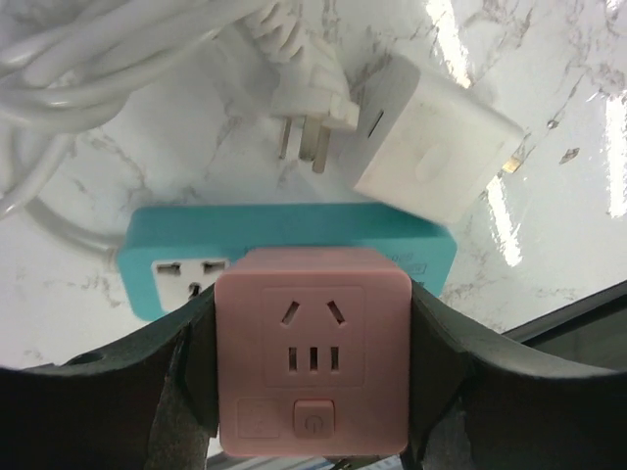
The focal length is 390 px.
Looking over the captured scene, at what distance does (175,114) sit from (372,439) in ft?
0.468

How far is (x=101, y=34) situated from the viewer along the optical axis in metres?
0.113

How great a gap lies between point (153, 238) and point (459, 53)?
0.153m

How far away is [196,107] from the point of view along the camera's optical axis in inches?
6.24

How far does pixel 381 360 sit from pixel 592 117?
169mm

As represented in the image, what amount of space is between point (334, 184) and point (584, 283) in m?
0.209

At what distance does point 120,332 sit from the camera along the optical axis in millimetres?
234

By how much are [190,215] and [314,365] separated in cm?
10.1

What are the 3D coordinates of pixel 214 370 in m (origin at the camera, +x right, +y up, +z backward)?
(-0.031, -0.040, -0.114)

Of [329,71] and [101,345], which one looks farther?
[101,345]

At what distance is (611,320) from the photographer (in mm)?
307

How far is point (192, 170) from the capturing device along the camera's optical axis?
0.576ft

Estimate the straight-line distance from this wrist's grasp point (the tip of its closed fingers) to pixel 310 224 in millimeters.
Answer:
42

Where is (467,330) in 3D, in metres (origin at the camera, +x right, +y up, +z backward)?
(0.035, -0.022, -0.090)

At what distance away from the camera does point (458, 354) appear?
0.079m

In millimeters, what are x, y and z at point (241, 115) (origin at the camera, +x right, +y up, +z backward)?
(-33, 52, -163)

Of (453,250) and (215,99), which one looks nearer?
(215,99)

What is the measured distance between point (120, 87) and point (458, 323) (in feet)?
0.416

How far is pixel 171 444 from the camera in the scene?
8.2 centimetres

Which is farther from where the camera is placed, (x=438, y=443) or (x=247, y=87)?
(x=247, y=87)

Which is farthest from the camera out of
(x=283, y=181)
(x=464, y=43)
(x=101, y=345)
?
(x=101, y=345)

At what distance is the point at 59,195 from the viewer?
0.568 feet

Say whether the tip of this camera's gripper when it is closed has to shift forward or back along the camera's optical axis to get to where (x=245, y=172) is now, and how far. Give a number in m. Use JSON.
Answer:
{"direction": "forward", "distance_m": 0.031}

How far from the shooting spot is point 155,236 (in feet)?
0.551

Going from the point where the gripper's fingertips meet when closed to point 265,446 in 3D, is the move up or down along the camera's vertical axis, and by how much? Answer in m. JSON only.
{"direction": "down", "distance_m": 0.045}

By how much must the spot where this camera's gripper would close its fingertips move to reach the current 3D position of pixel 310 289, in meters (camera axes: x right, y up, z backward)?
(-0.001, 0.003, 0.033)

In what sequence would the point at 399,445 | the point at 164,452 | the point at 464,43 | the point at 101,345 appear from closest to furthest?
1. the point at 164,452
2. the point at 399,445
3. the point at 464,43
4. the point at 101,345
